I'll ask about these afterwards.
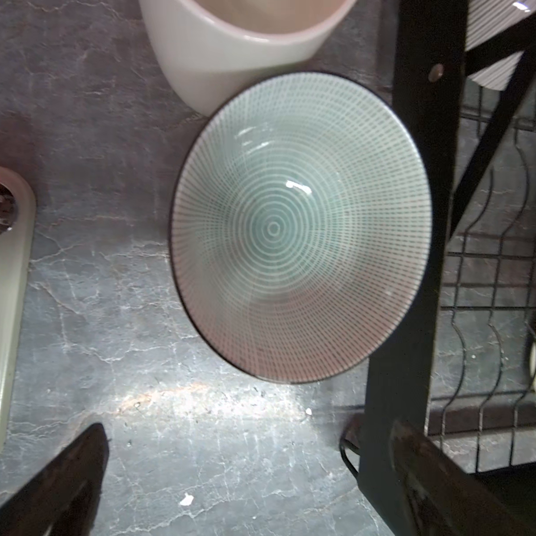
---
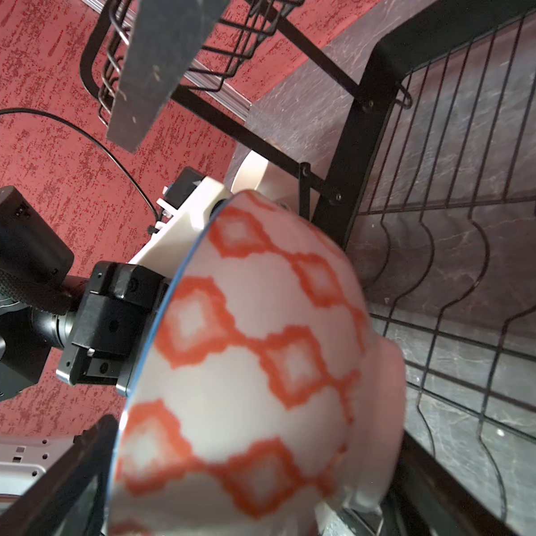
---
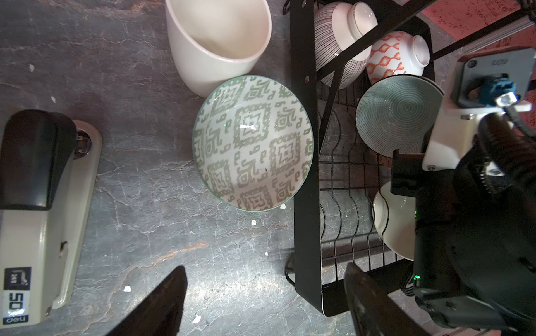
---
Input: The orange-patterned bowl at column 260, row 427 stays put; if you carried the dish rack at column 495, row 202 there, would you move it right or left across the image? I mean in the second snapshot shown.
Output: Left
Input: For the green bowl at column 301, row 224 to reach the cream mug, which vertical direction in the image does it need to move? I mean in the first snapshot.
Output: Up
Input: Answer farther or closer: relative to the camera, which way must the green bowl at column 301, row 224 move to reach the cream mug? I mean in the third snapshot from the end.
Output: Closer
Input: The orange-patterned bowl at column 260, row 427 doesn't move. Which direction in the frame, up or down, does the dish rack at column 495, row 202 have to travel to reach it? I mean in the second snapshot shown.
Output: Down
